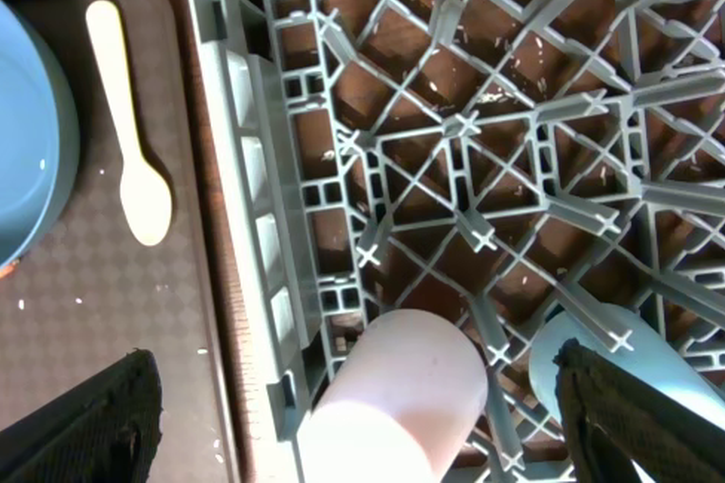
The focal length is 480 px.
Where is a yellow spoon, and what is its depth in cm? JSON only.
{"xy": [143, 187], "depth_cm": 32.0}
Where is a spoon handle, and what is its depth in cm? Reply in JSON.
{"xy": [104, 20], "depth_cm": 30.9}
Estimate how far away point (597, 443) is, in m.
0.084
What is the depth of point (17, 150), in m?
0.332
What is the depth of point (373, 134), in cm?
29.2
